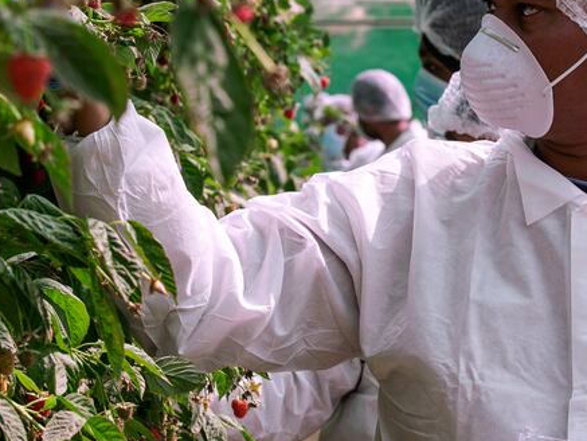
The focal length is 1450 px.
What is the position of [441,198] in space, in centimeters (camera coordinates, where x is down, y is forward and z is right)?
(-3, 211, 22)

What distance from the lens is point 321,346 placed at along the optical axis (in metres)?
2.05

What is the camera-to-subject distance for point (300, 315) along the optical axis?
78.9 inches

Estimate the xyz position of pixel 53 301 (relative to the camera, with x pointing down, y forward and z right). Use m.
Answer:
(0.08, 1.44, -0.24)

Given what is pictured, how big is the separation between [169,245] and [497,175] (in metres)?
0.61

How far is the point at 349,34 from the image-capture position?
1477cm

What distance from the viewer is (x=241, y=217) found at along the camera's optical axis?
199 centimetres

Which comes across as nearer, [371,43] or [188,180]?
[188,180]

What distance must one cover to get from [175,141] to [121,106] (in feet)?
4.45

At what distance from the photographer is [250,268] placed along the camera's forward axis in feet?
6.39

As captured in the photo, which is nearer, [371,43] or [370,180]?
[370,180]

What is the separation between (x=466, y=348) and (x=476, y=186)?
282mm

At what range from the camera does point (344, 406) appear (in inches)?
113

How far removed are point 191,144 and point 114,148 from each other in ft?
1.63

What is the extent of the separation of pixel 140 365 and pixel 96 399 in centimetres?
19

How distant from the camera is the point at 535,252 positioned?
2053 millimetres

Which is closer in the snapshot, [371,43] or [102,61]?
[102,61]

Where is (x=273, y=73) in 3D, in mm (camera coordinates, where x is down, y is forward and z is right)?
(-91, 902, -12)

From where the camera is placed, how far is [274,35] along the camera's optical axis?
11.4ft

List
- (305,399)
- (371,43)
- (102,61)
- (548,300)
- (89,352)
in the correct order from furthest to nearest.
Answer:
(371,43) > (305,399) > (548,300) > (89,352) > (102,61)

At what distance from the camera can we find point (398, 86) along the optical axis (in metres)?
8.33

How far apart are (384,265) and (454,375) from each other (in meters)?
0.19

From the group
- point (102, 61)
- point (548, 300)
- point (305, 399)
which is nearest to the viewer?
point (102, 61)
